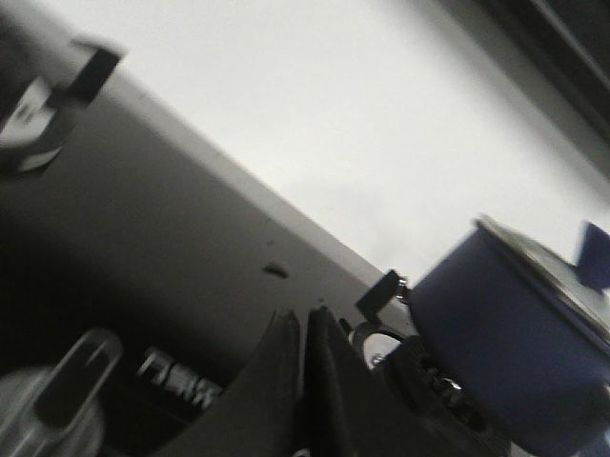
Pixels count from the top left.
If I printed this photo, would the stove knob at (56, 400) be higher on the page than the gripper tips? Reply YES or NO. NO
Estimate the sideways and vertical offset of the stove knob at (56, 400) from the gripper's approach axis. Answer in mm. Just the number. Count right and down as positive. [-97, 65]
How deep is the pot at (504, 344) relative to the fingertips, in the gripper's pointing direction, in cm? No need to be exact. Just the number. 14
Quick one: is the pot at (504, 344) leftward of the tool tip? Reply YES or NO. NO
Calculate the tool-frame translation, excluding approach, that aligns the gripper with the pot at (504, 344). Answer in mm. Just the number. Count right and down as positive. [124, 106]
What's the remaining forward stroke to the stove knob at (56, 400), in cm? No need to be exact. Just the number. 5
